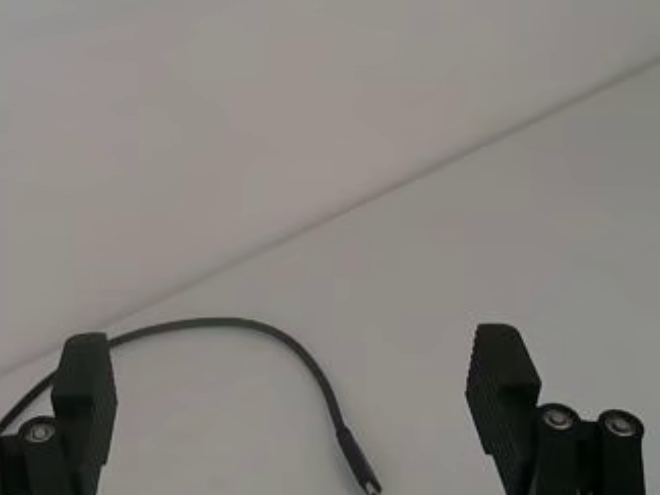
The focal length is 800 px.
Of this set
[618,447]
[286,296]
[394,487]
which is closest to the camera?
[618,447]

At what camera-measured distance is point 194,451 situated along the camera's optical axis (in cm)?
41.6

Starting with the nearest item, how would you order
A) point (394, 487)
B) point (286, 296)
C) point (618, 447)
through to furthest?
point (618, 447) → point (394, 487) → point (286, 296)

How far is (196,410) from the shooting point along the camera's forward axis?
44.0 centimetres

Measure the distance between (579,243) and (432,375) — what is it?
138 millimetres

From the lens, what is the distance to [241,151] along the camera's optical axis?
50.9 centimetres

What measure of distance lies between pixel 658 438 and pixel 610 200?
0.668 ft

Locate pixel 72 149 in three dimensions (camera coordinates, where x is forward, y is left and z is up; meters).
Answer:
(0.440, 0.143, 0.054)

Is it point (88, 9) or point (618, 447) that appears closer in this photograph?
point (618, 447)

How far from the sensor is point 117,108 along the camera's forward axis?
17.67 inches

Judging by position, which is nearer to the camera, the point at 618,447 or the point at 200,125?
the point at 618,447

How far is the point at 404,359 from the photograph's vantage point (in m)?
0.44

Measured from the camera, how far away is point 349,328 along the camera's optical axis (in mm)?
467

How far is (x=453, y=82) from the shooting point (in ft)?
1.94

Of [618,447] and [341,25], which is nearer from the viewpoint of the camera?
[618,447]

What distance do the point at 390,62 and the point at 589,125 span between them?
0.573 feet

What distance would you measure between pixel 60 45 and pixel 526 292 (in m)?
0.29

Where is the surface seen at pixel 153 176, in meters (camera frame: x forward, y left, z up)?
(0.477, 0.105, 0.042)

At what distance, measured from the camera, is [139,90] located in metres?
0.45

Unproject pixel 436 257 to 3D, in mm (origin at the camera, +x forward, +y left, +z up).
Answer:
(510, -66, -7)

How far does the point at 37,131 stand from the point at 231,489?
0.21m

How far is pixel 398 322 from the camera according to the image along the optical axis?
462 millimetres
